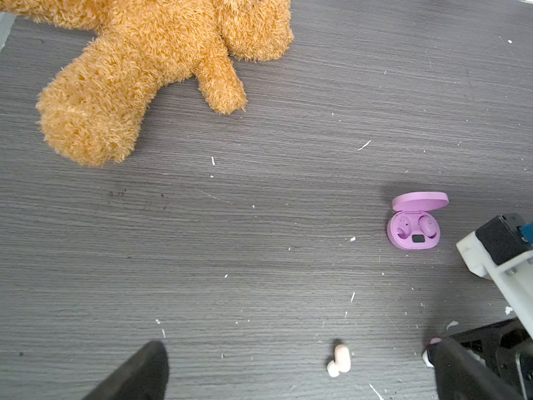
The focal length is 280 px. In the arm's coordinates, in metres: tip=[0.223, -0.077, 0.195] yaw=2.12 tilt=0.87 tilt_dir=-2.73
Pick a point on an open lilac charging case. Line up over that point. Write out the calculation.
Open lilac charging case: at (413, 226)
Where the gripper would land: (263, 337)
Offset right in the image: about 0.162 m
Offset up in the image: about 0.104 m
Image right, in the arm's axes = (cos(yaw), sin(yaw)) = (cos(2.12), sin(2.12)) = (-0.522, 0.853)
Image up, in the arm's axes = (-sin(yaw), cos(yaw)) = (-0.853, -0.522)
Move = offset right * image right + offset up * image up = 0.162 * (-0.522, 0.853) + 0.104 * (-0.853, -0.522) = (-0.173, 0.084) m
New position = tip + move = (0.223, -0.077) + (-0.173, 0.084) = (0.050, 0.007) m
Length of the move = sqrt((-0.173)^2 + 0.084^2) = 0.192 m
Already lined up (within 0.02 m)? 0.192 >= 0.02, so no
